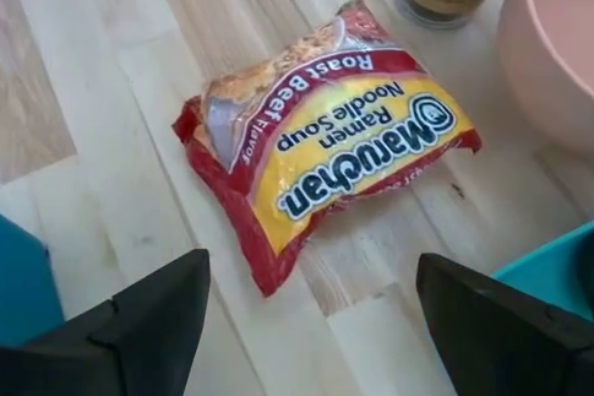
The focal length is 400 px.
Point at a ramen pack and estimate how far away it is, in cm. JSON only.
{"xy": [315, 130], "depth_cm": 17.7}
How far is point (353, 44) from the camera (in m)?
0.200
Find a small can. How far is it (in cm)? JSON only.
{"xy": [442, 0], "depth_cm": 23.4}
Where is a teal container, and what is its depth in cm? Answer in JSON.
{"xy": [540, 274], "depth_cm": 21.4}
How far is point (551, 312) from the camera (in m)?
0.070
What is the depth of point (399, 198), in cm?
22.7
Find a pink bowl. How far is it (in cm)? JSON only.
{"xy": [584, 28], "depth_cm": 24.3}
